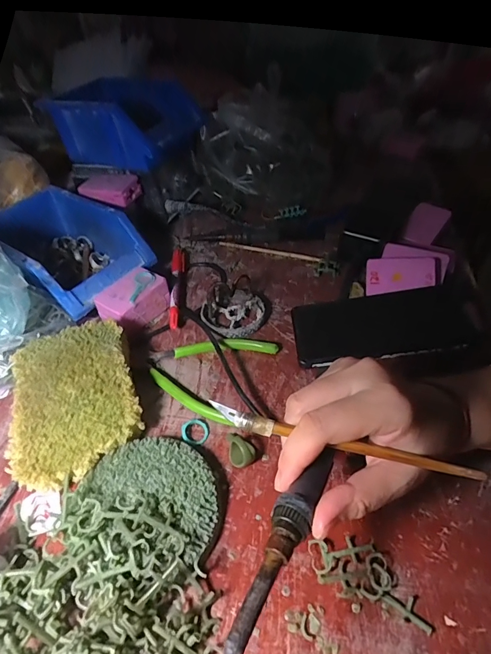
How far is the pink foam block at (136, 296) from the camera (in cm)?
42.6
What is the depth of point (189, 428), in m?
0.328
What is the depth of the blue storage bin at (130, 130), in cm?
52.9
